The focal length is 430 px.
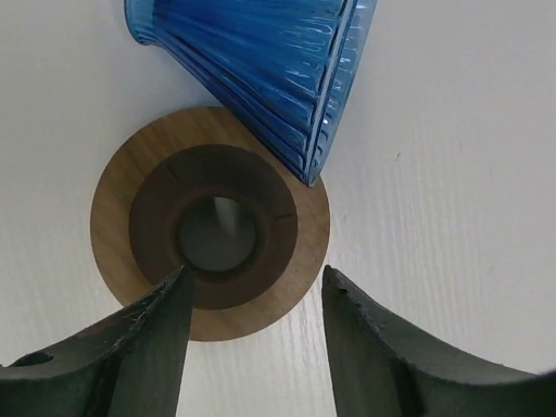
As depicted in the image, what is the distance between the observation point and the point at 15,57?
0.160m

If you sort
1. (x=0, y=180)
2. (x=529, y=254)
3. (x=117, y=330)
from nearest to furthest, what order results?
(x=117, y=330) < (x=0, y=180) < (x=529, y=254)

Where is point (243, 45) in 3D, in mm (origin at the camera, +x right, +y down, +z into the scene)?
(-11, -52, 135)

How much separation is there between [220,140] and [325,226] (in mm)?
58

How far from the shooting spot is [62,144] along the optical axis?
0.168 m

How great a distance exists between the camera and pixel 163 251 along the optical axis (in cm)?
16.7

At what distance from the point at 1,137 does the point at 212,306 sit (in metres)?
0.107

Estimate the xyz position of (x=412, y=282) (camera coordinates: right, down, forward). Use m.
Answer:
(0.066, 0.037, 0.211)

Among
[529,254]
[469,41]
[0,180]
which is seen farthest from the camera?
[529,254]

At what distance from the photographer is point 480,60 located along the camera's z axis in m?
0.203

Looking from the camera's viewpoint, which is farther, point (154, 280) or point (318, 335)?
point (318, 335)

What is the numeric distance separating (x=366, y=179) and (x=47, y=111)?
138 millimetres

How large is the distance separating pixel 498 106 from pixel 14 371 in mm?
220

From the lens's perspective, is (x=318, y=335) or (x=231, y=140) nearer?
(x=231, y=140)

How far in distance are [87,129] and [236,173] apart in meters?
0.063

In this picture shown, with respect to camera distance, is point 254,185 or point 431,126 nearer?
point 254,185

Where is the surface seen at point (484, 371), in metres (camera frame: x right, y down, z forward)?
(0.032, 0.025, 0.065)

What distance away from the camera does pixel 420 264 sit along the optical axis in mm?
211

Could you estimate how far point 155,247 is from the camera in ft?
0.546

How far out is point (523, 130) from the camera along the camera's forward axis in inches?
8.39

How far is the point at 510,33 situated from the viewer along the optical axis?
8.04 inches

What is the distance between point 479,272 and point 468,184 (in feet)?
0.153

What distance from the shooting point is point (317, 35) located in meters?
0.130
